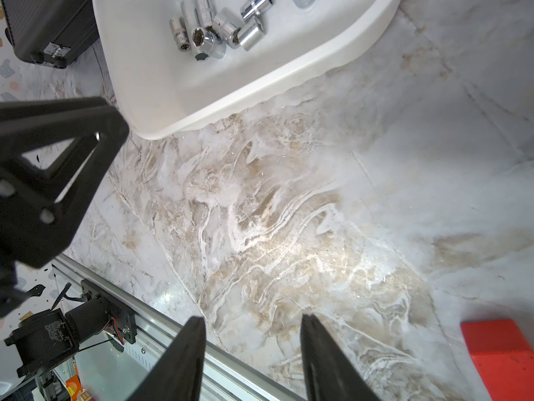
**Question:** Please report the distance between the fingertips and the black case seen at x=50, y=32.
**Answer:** 41.1 cm

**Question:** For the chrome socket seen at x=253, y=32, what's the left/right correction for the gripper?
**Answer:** left: 0.3 cm

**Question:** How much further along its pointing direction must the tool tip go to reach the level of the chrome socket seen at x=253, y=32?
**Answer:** 16.5 cm

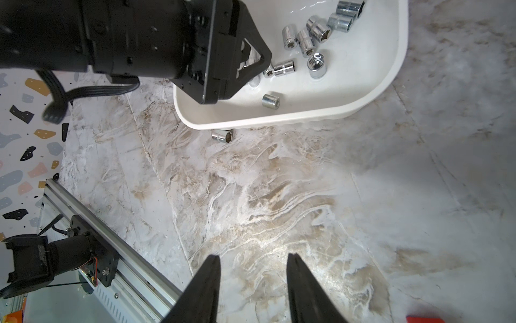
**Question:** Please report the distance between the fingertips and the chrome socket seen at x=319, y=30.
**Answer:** 23.6 cm

